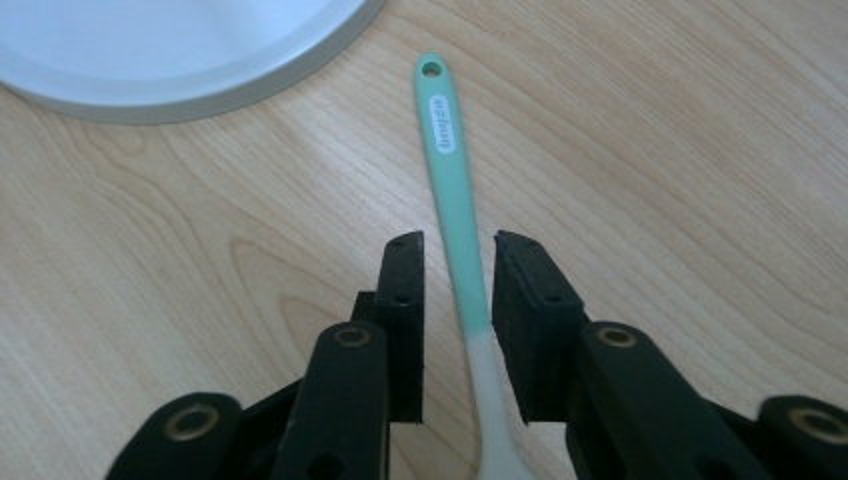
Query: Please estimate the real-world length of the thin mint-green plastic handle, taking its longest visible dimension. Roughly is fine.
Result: 11 centimeters
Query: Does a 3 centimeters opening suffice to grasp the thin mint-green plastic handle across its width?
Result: Yep
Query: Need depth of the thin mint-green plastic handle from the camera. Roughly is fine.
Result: 16 centimeters
